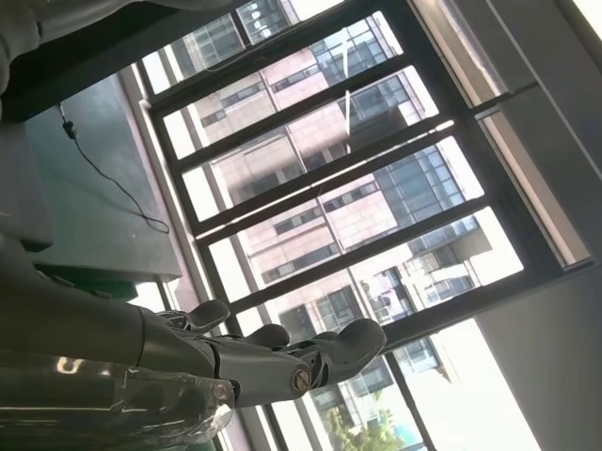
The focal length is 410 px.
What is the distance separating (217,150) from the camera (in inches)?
133.08

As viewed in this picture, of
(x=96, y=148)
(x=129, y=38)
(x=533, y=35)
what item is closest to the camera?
(x=129, y=38)

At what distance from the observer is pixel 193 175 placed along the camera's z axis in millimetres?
3412

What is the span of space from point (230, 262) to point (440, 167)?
5.912 ft

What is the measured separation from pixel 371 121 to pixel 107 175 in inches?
111.93

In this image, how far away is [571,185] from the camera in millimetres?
2871

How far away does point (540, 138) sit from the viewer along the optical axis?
115.94 inches

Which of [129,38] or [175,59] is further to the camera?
[175,59]

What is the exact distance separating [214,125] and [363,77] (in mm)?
1299

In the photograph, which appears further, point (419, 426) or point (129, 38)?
point (419, 426)

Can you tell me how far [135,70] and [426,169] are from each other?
2494 millimetres

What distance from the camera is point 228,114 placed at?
11.389ft

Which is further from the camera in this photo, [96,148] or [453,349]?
[453,349]

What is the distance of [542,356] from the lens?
281.5 centimetres

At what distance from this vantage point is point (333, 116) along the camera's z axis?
3.34m

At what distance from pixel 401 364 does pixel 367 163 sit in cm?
154.1

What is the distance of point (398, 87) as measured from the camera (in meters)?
3.28

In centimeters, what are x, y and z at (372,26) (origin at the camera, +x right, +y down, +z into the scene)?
(58.2, -162.3, 335.6)

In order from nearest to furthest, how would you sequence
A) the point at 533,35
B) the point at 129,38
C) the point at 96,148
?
the point at 129,38 < the point at 96,148 < the point at 533,35

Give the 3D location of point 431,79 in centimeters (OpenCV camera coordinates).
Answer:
(100.7, -113.8, 322.8)

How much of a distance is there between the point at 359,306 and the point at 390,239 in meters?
0.57

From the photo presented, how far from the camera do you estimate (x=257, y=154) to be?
3.38m

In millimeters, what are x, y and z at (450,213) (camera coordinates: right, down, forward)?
(1100, -86, 3082)
